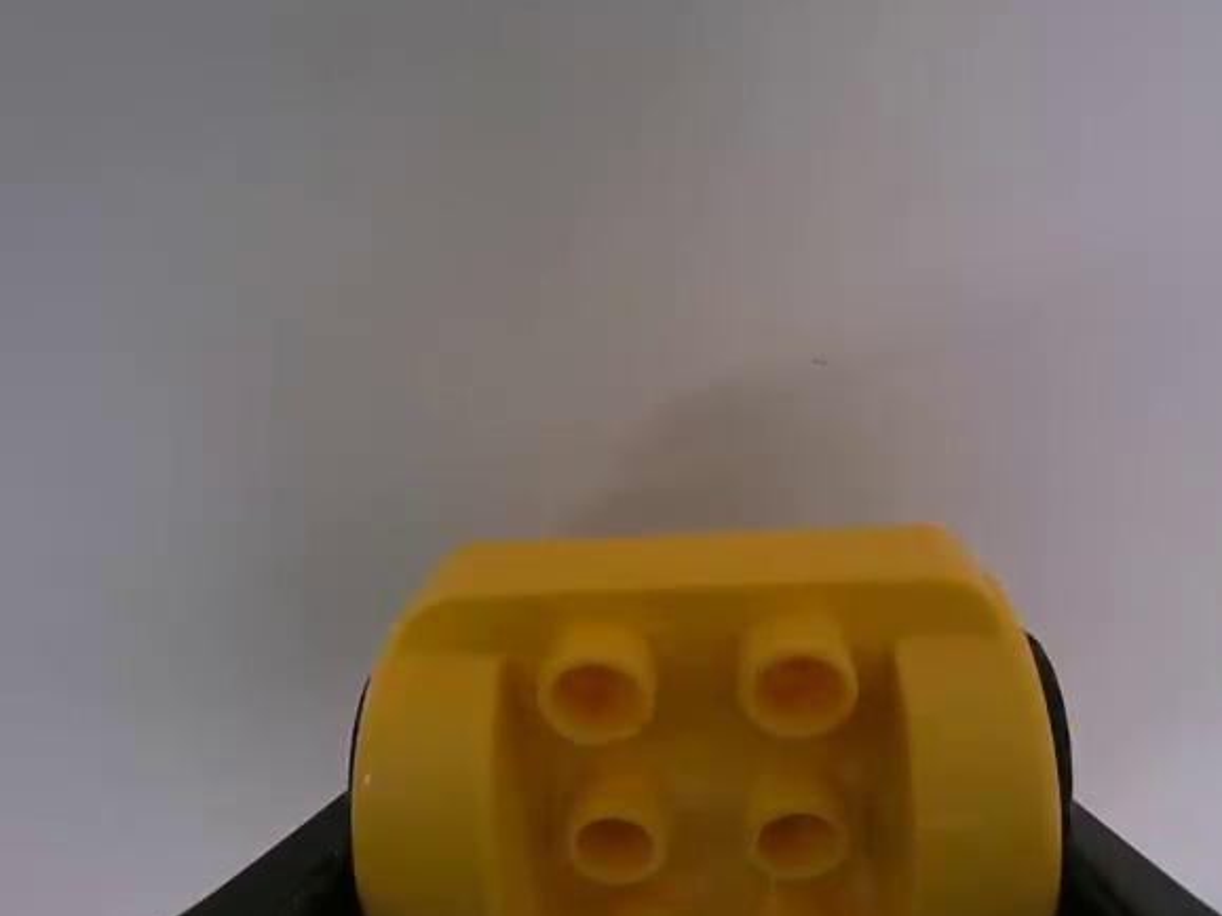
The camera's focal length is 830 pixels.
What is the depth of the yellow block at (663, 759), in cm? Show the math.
Real span ≈ 5.3 cm
Edges: (355, 759), (1054, 759)
Apparent span = 1054 - 355 = 699 px
Distance = focal length * real span / apparent span = 830 * 5.3 / 699 = 6.3 cm
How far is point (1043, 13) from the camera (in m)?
0.09
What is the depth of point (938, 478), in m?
0.11
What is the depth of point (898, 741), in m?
0.06
